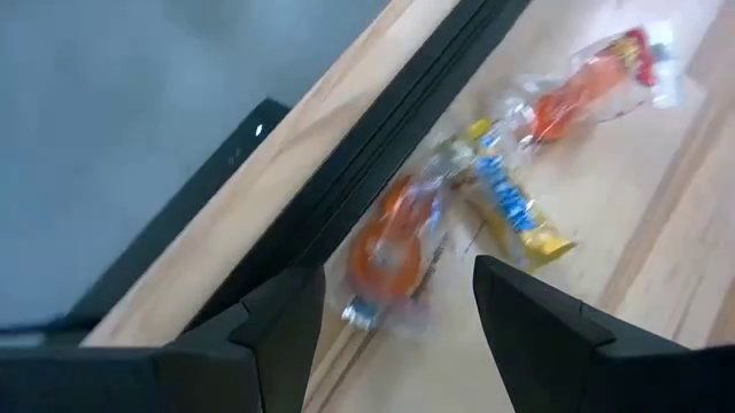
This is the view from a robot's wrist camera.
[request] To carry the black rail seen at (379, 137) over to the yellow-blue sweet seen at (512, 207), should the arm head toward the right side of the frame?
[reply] yes
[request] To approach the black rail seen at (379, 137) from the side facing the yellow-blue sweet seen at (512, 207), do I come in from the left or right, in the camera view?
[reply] right
